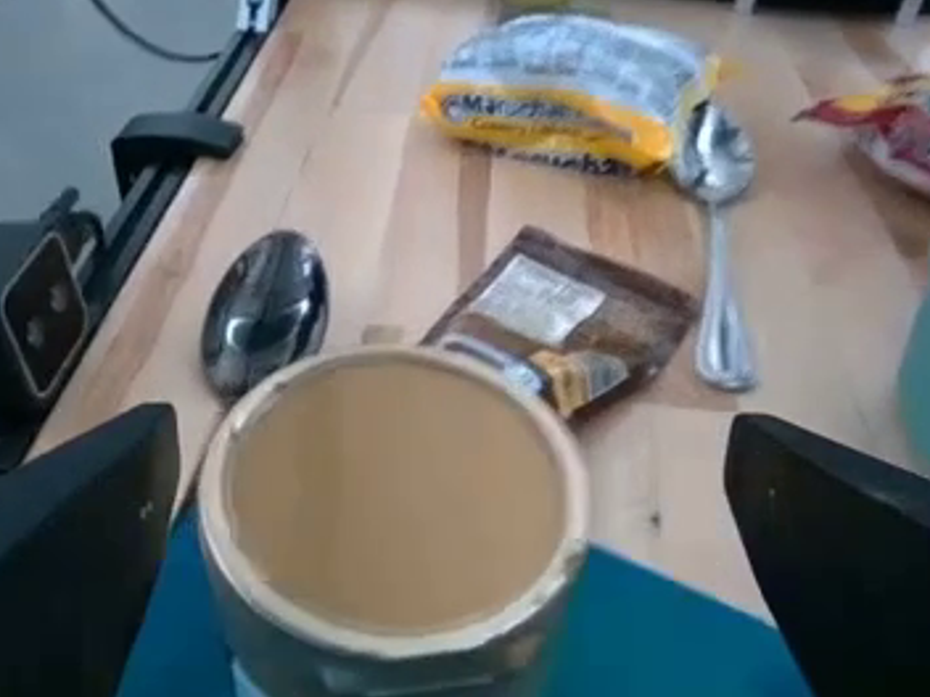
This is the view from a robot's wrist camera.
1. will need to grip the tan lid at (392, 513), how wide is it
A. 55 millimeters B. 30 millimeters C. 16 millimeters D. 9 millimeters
A. 55 millimeters
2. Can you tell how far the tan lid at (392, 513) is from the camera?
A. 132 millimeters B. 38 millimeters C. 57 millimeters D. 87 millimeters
A. 132 millimeters
